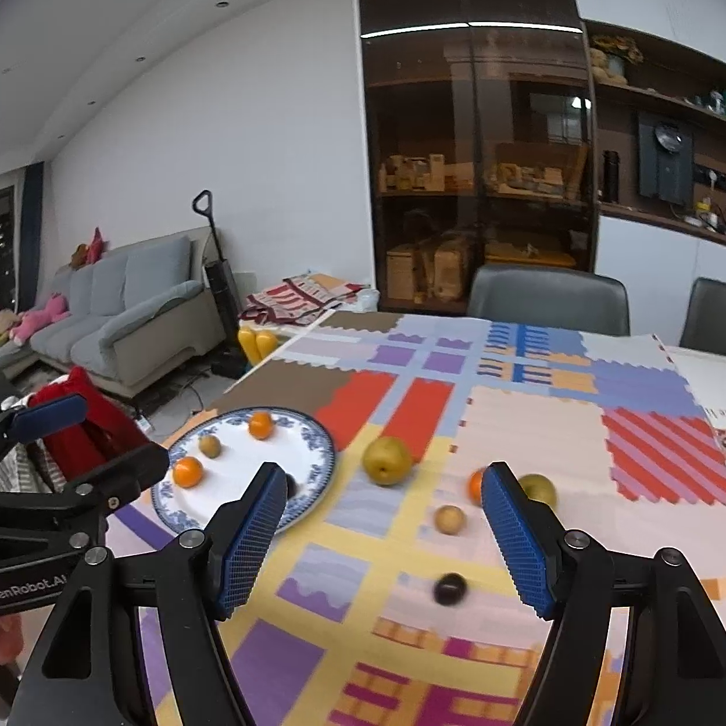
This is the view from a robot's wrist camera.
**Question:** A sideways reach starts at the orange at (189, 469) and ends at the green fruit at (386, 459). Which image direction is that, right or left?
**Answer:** Right.

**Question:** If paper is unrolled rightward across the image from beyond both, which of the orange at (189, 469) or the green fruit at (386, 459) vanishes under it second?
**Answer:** The green fruit.

